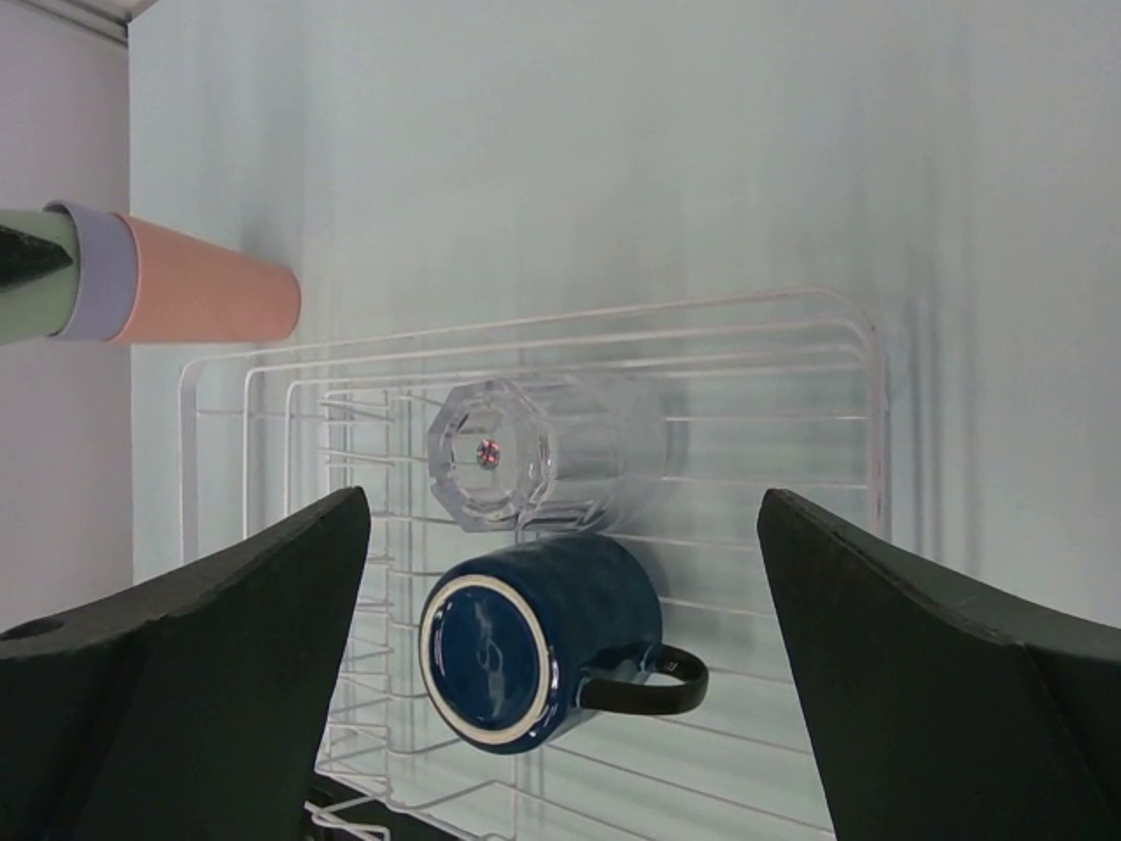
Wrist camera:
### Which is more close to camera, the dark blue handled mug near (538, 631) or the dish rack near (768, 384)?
The dark blue handled mug

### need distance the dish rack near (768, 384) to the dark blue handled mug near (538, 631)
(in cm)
Approx. 15.8 cm

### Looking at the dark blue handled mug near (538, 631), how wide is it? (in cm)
Approx. 7.6 cm

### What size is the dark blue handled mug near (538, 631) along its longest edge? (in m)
Approx. 0.115 m

